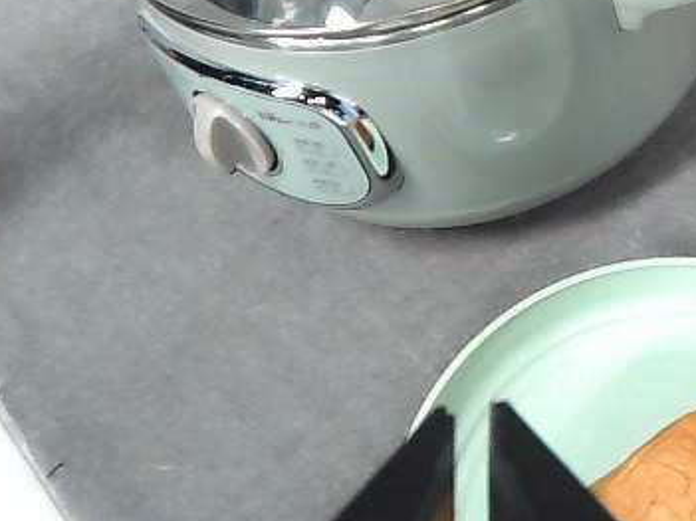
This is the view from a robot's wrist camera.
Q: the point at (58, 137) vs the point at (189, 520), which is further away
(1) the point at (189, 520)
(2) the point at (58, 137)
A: 2
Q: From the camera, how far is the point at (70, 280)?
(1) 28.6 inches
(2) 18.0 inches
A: 2
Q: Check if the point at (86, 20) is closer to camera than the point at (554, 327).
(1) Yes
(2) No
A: 2
